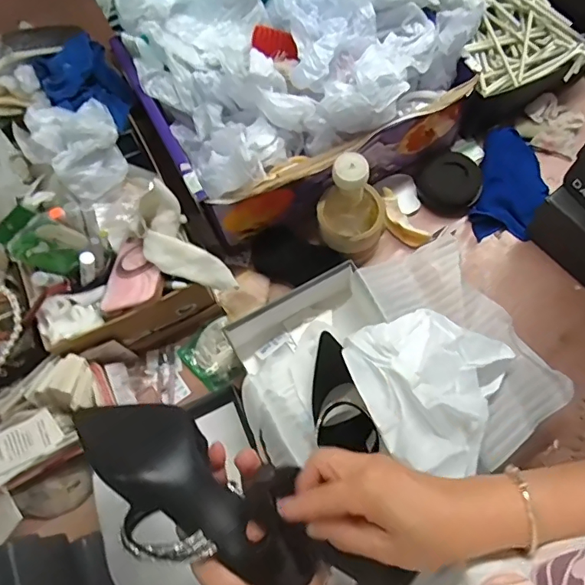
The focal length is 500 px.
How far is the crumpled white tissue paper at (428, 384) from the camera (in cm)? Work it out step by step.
Edge pixels: (345, 342), (496, 391)
Physical size ≈ 16.8 cm
Size in the image = √((496 - 345)² + (391 - 342)²) = 159 px
Depth = focal length · physical size / size in the image = 500 · 16.8 / 159 = 52.8 cm
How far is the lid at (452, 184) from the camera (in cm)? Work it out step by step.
Edge pixels: (415, 182), (482, 182)
Physical size ≈ 10.0 cm
Size in the image = 482 - 415 = 67 px
Depth = focal length · physical size / size in the image = 500 · 10.0 / 67 = 74.6 cm
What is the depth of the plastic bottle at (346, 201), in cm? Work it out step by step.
Edge pixels: (356, 152), (357, 264)
Physical size ≈ 13.7 cm
Size in the image = √((357 - 356)² + (264 - 152)²) = 112 px
Depth = focal length · physical size / size in the image = 500 · 13.7 / 112 = 61.2 cm
